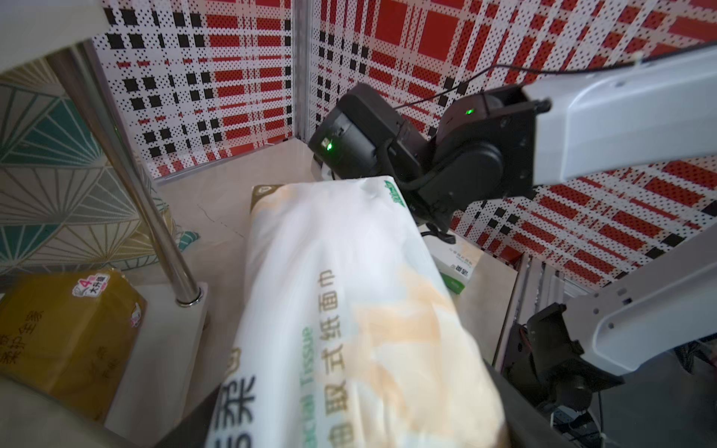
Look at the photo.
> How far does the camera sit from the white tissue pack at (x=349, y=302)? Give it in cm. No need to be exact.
It's about 7 cm away.
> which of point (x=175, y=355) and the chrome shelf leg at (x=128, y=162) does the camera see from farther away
The more distant is point (x=175, y=355).
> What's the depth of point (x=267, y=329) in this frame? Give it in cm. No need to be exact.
Looks like 7 cm.
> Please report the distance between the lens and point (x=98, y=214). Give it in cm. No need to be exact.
30 cm from the camera.
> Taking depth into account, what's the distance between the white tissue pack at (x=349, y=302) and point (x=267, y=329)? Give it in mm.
Straight line: 23 mm.
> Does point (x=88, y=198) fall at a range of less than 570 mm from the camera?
yes
